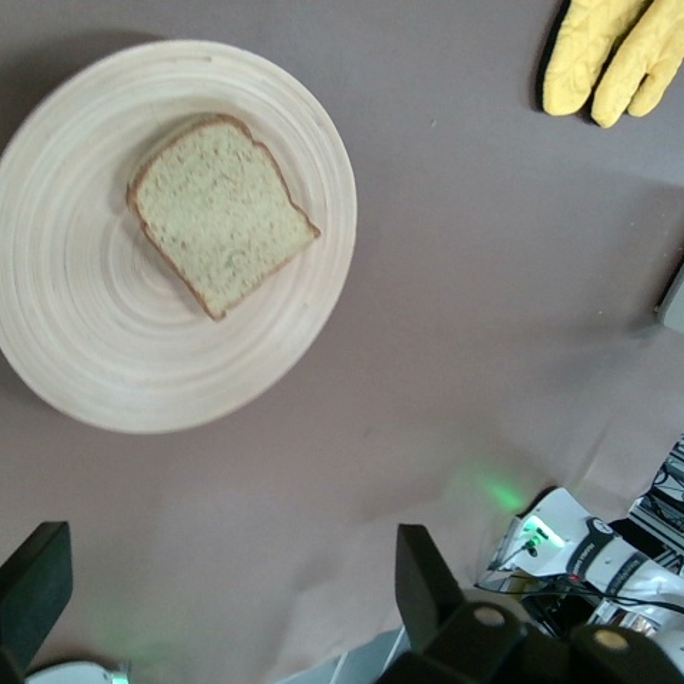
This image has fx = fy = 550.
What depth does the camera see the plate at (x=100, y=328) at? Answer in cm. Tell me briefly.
I'd say 42.8 centimetres.
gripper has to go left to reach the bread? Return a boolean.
True
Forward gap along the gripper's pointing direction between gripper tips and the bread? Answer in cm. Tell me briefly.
Something like 25.4 centimetres.
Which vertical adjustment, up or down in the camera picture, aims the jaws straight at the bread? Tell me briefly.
Go up.
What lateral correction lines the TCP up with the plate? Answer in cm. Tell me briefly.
About 12.0 centimetres left.
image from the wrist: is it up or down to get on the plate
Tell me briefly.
Go up to aim at the plate.
